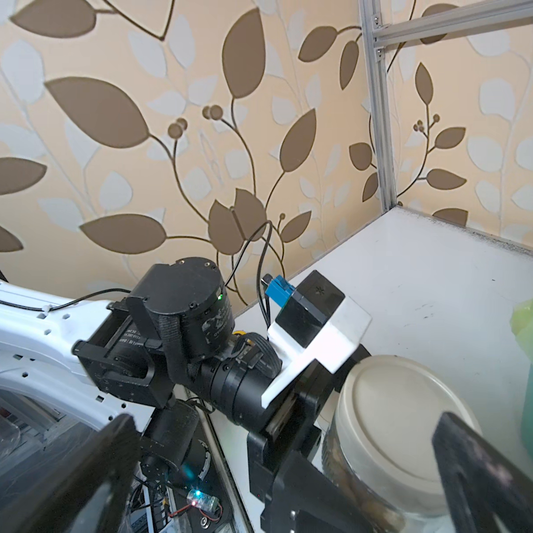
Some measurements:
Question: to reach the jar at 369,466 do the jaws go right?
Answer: yes

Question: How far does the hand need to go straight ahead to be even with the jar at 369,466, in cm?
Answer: approximately 3.2cm

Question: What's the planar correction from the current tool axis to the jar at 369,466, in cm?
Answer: 4.5cm right; 7.0cm down

